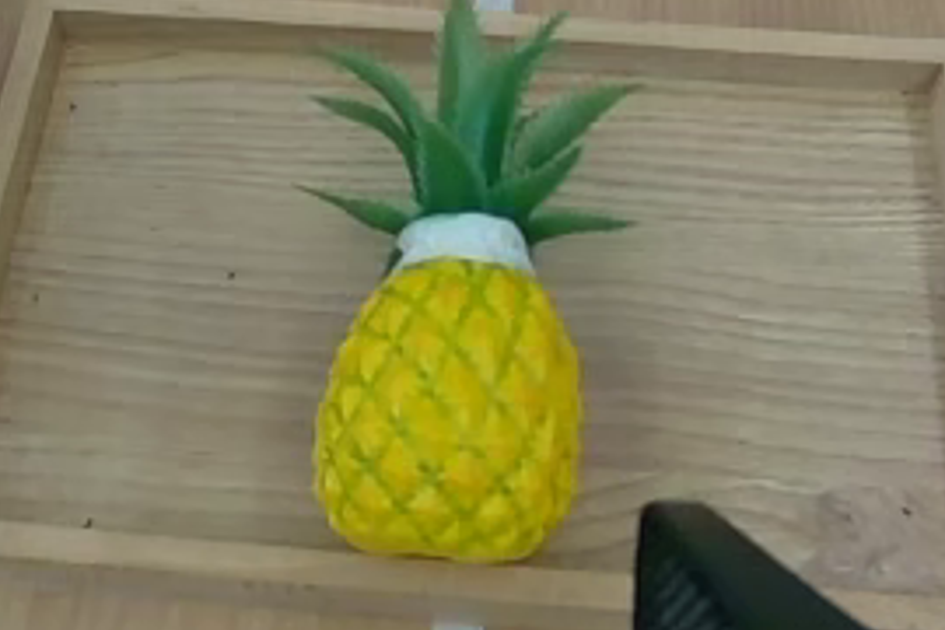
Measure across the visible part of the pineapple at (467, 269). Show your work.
True size ≈ 12.3 cm
Endpoints: (460, 557), (474, 19)
Size in the image = √((474 - 460)² + (557 - 19)²) = 538 px
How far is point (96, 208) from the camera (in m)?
0.363
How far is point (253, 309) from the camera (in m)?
0.348
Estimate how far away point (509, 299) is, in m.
0.290
